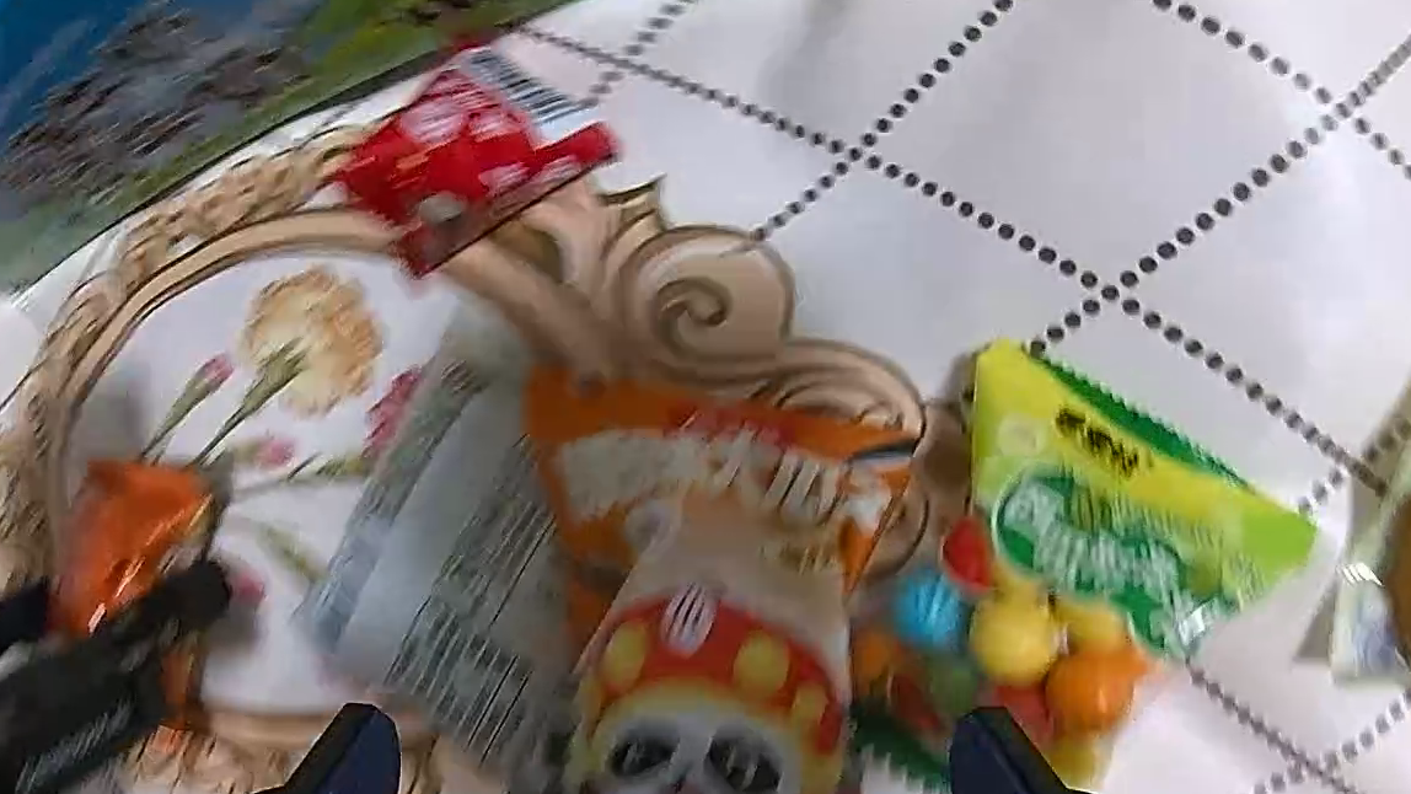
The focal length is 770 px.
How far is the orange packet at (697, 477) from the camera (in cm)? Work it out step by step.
Physical span: about 7.1 cm
Edge pixels: (553, 509), (906, 433)
Apparent span = sqrt((906 - 553)^2 + (509 - 433)^2) = 361 px
Depth = focal length * physical span / apparent span = 770 * 7.1 / 361 = 15.1 cm
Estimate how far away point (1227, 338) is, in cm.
10.4
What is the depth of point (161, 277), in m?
0.188
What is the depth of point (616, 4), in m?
0.142
